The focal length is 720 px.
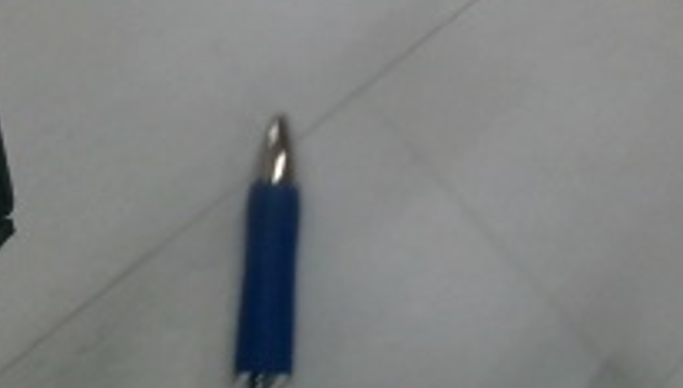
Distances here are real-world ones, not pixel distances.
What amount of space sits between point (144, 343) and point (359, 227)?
5.1 cm

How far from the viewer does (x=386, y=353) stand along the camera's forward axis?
6.02 inches

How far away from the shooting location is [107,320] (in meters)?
0.146

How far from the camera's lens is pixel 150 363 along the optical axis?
14.5cm

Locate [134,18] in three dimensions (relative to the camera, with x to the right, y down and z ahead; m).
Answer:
(-0.048, -0.041, 0.163)

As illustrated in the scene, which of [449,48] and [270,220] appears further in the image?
[449,48]

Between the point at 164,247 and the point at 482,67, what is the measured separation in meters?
0.086

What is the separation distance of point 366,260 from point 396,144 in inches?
1.09

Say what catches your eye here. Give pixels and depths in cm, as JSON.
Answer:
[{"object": "blue pen", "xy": [266, 303], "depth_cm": 14.3}]

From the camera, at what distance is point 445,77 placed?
172 mm

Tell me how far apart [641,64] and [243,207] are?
0.346ft

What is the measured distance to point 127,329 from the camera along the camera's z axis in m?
0.146

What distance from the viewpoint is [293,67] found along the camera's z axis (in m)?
0.166

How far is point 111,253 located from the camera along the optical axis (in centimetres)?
14.9

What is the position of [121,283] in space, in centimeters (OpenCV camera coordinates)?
(-4.5, 1.8, 14.8)

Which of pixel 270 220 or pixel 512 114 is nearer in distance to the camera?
pixel 270 220

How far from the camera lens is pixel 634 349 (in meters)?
0.162
